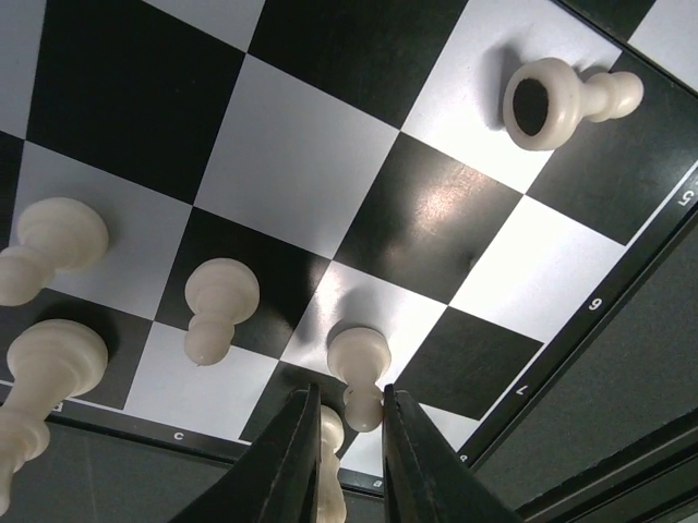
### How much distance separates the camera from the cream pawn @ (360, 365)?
0.099m

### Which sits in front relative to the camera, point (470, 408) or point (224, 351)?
point (224, 351)

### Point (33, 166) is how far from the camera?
0.081m

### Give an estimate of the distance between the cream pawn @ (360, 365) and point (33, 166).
0.078m

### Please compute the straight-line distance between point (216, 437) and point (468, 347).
0.075m

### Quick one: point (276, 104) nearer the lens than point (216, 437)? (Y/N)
Y

